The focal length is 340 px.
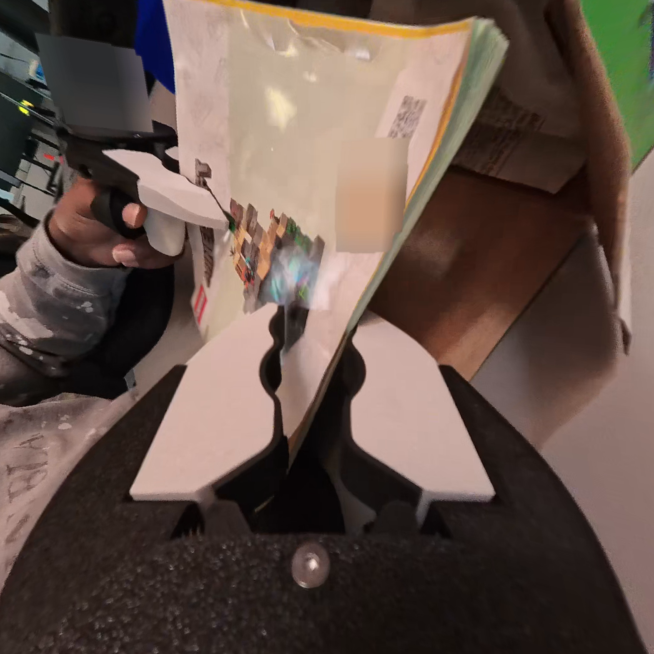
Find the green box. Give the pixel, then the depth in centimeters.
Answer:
(647, 37), 8.5 centimeters

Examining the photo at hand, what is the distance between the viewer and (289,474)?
0.173 m

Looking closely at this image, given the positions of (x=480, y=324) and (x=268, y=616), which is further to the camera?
(x=480, y=324)

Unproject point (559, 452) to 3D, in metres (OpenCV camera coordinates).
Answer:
(0.079, 0.043, 0.118)

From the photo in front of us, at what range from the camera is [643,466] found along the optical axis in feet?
0.344

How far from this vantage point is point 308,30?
0.109 meters

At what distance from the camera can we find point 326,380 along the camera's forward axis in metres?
0.125

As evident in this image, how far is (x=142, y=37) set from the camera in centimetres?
33.3

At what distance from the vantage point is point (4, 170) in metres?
4.325

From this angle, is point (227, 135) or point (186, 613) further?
point (227, 135)

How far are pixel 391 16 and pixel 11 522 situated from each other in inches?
14.60

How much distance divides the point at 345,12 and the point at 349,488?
0.222m

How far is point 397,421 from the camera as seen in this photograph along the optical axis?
0.078m

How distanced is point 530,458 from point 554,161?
0.122 m

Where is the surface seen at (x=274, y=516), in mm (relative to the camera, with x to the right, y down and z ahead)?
(-26, 95, 165)

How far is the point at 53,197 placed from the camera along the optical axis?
4.518 meters

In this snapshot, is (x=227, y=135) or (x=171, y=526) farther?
(x=227, y=135)

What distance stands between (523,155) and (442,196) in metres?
0.036
